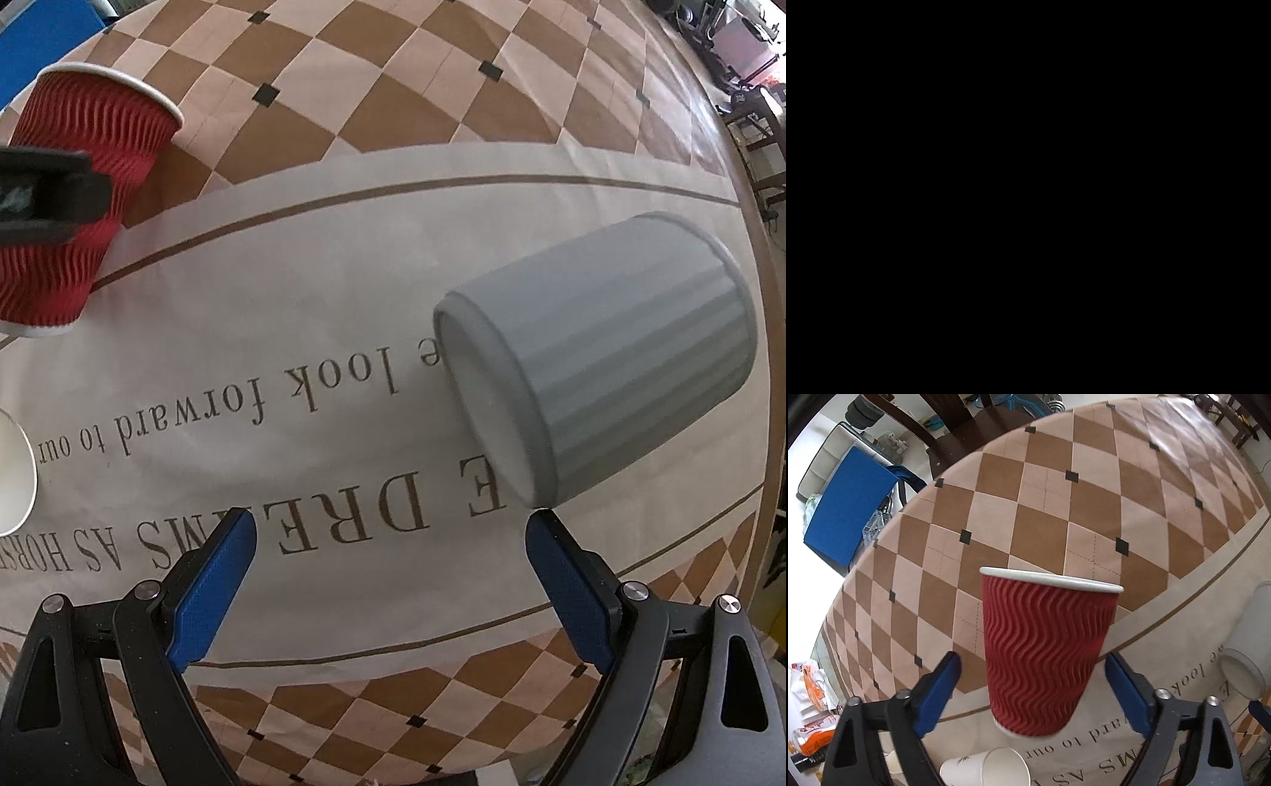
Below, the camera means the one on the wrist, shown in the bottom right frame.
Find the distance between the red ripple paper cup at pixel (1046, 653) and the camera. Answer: 9.9 centimetres
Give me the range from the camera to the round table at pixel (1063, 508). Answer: 17.7 centimetres
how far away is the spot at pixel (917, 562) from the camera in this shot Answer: 20.4 centimetres
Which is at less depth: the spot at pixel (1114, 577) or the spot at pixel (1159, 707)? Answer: the spot at pixel (1159, 707)
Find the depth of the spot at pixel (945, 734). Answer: 19.1 centimetres
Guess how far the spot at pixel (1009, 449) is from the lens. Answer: 18.9 centimetres
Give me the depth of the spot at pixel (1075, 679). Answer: 10.9 centimetres
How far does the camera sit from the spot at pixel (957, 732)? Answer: 18.8 centimetres
